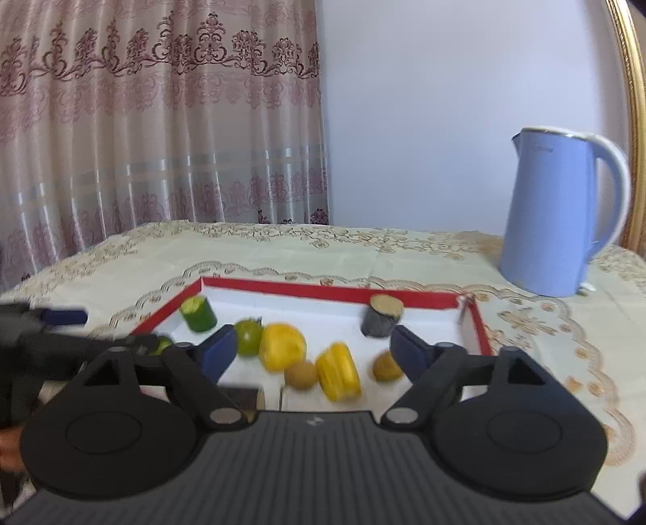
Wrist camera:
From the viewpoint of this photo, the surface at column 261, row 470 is 41 millimetres away.
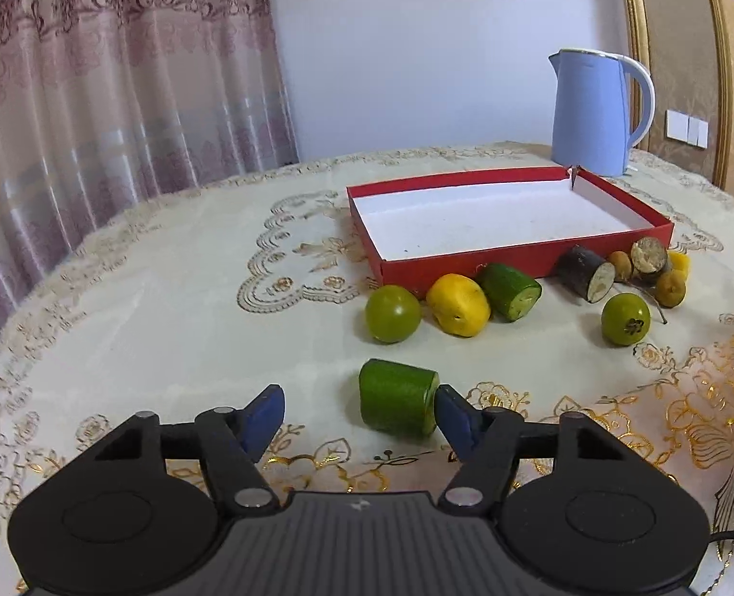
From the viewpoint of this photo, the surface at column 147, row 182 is 826 millimetres away.
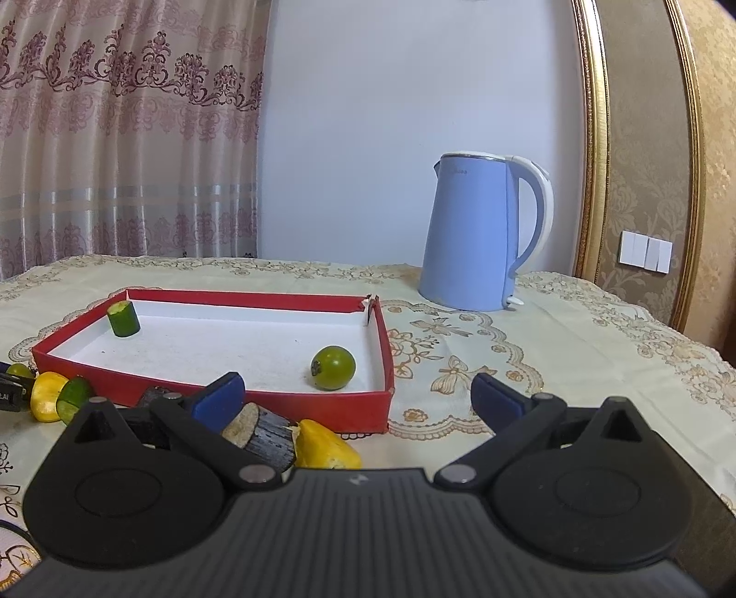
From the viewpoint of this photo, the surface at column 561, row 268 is 912 millimetres away.
